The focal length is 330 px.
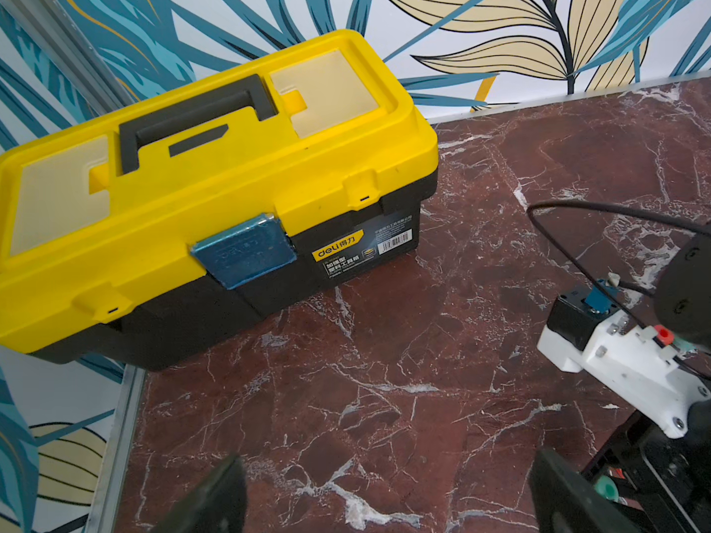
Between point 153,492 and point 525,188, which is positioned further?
point 525,188

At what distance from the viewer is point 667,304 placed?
13.6 cm

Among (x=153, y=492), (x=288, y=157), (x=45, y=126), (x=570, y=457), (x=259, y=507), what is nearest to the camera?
(x=288, y=157)

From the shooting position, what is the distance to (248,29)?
44.2 cm

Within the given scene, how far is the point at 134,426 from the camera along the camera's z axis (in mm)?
369

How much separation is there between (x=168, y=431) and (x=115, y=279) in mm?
179

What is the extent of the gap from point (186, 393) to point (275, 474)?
130 millimetres

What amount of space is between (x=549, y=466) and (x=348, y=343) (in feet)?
0.96

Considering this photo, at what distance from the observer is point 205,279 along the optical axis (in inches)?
11.17

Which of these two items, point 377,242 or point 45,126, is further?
point 45,126

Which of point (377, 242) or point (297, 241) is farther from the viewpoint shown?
point (377, 242)

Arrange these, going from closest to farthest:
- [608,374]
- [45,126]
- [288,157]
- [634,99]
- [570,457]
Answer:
[608,374], [288,157], [570,457], [45,126], [634,99]

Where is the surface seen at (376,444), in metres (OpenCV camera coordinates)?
(0.022, 0.158, 0.313)

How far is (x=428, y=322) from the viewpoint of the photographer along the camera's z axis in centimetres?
36.1

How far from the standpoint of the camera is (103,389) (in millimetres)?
419

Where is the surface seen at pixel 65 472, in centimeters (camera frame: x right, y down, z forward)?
(-28.8, 19.5, 36.3)

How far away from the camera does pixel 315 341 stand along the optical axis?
375 millimetres

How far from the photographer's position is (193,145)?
0.929ft

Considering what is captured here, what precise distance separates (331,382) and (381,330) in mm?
74

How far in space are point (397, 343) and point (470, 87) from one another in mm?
395

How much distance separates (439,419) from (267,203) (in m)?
0.24

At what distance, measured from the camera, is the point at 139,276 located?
0.26m

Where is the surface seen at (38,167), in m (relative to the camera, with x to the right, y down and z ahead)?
(-0.254, -0.075, 0.302)
